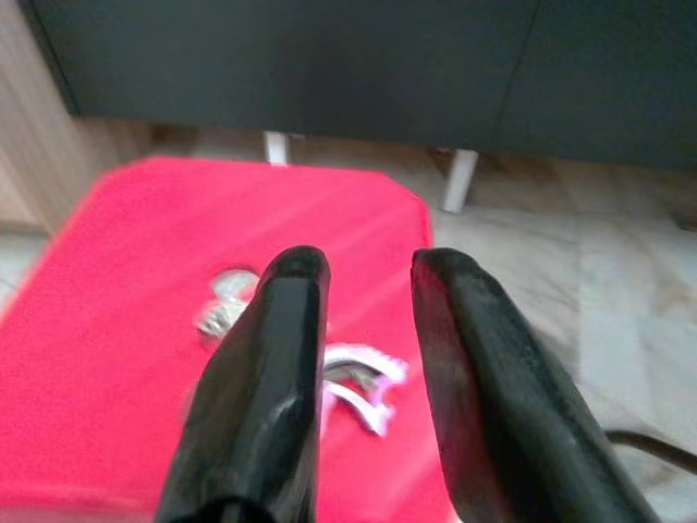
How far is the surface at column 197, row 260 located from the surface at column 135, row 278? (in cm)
4.0 centimeters
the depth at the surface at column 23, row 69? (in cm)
71.1 centimeters
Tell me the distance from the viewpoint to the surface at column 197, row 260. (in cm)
29.8 centimeters
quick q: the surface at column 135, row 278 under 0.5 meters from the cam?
yes
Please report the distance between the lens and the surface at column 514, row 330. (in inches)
2.5 inches
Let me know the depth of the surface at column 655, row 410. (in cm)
70.5 centimeters
